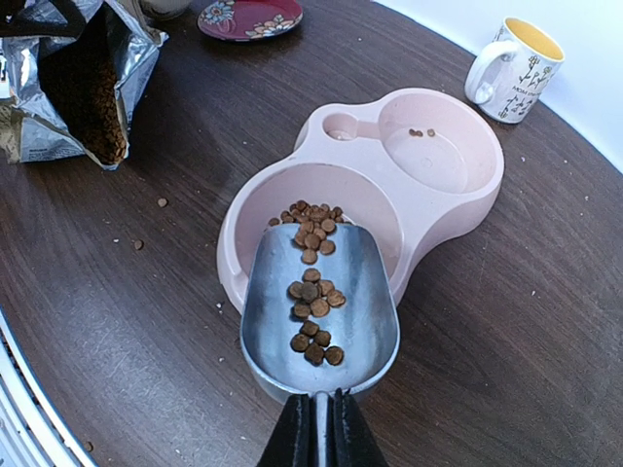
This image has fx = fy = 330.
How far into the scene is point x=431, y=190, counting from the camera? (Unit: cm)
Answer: About 25.6 cm
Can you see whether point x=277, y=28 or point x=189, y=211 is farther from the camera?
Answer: Point x=277, y=28
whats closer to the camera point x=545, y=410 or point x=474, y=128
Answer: Point x=545, y=410
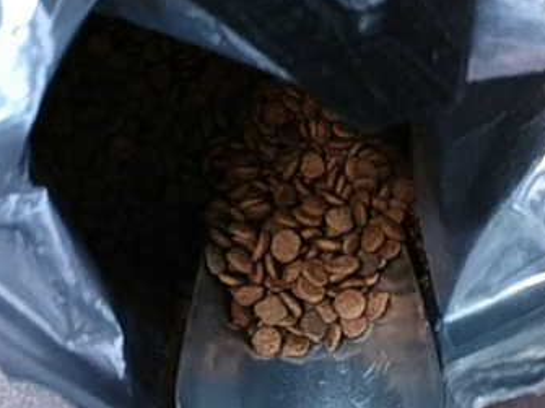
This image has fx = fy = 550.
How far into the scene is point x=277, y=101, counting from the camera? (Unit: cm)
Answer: About 13.8 cm
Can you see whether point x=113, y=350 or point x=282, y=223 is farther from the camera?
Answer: Point x=282, y=223
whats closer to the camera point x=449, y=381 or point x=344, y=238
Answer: Point x=449, y=381
